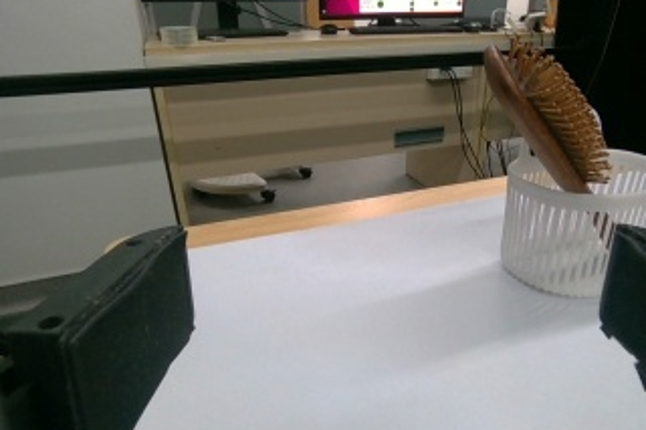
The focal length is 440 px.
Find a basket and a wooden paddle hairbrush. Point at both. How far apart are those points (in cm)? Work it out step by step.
Basket: at (560, 223), depth ≈ 32.6 cm
Wooden paddle hairbrush: at (550, 112), depth ≈ 27.6 cm
Gap in the image plane ≈ 7.7 cm
Depth gap = 32.6 − 27.6 = 5.0 cm
Total distance = √(gap in the image plane² + depth gap²) = √(7.7² + 5.0²) = 9.2 cm
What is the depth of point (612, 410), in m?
0.256
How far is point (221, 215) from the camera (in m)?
1.906
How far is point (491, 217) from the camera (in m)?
0.495
